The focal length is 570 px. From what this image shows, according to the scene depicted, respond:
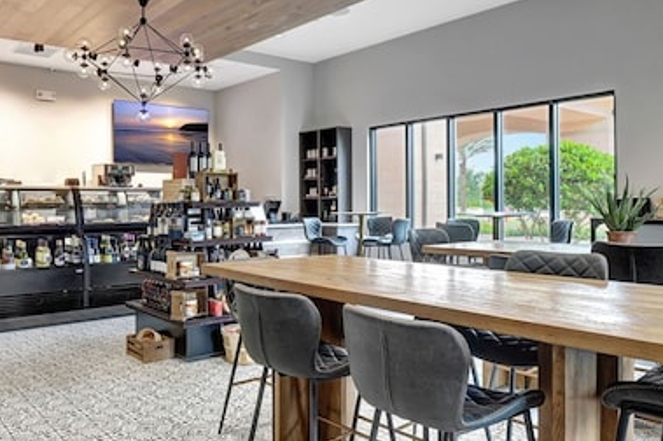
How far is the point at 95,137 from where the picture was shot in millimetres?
9011

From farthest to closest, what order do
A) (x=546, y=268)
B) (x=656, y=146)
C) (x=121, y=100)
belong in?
(x=121, y=100), (x=656, y=146), (x=546, y=268)

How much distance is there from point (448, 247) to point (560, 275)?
1585 mm

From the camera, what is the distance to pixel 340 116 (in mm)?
9586

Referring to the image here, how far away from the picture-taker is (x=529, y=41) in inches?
286

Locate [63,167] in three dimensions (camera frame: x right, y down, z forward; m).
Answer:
(-4.32, -0.86, 8.71)

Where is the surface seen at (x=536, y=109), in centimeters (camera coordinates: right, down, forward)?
(247, -137, 746)

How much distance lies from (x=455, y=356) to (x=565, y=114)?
6.36 metres

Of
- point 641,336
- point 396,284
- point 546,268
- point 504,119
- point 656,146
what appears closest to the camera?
point 641,336

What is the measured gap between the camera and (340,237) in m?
8.14

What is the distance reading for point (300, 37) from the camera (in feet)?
27.4

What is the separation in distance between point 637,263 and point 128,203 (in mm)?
5228

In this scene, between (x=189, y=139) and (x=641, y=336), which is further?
(x=189, y=139)

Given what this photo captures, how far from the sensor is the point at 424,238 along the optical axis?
18.1 feet

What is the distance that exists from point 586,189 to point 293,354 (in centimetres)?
588

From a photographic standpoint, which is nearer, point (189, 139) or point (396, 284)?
point (396, 284)

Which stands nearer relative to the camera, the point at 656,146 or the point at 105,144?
the point at 656,146

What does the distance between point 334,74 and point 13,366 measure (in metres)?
7.04

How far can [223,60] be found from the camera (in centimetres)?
848

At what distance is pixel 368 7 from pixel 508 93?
6.74 ft

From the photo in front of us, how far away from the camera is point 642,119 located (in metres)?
6.40

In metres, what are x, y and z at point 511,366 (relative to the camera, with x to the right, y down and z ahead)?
(0.72, 0.60, 2.47)

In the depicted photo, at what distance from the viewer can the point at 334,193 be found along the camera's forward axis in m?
9.57
